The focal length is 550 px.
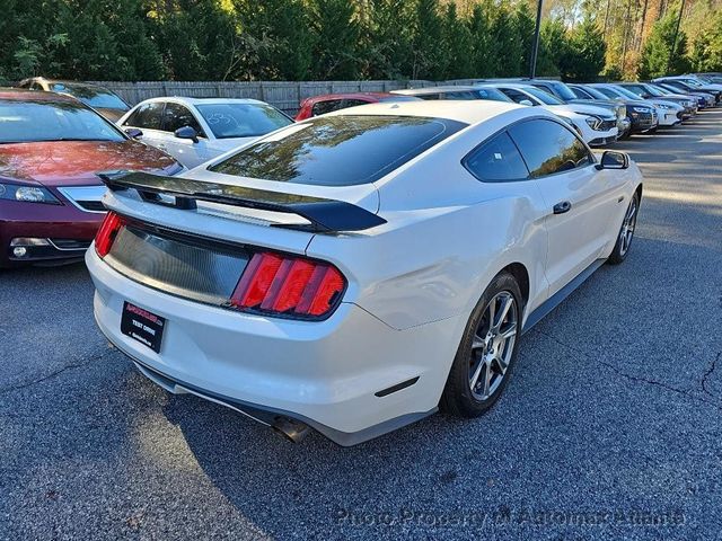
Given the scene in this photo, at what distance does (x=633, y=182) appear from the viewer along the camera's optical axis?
4.86 metres

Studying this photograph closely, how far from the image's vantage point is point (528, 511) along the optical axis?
221cm

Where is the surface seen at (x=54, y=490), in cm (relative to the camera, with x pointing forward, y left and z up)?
(228, 126, -91)

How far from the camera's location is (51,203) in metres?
4.33

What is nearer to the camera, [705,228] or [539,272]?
[539,272]

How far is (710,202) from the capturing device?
7.83m

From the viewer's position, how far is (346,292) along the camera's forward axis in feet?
6.48

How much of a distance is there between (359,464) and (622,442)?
125 cm

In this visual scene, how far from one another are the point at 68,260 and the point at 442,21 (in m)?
25.5

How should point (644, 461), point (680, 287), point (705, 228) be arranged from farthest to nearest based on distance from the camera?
1. point (705, 228)
2. point (680, 287)
3. point (644, 461)

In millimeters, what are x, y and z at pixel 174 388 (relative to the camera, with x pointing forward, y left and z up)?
(2297, 776, -490)

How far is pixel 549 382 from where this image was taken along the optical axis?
3145mm

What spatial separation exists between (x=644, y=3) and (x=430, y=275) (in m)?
75.5

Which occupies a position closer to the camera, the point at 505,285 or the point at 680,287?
the point at 505,285

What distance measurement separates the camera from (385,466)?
2.47m

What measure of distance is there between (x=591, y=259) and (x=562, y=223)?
953 mm

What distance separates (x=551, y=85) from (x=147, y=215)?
1611 cm

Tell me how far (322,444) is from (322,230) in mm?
1152

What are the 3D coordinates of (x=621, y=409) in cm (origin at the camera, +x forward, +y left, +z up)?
(288, -136, -73)

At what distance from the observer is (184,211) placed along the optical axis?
7.48ft

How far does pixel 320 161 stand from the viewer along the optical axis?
2881 mm

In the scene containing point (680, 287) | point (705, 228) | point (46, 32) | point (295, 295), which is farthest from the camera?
point (46, 32)

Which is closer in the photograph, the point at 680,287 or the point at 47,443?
the point at 47,443
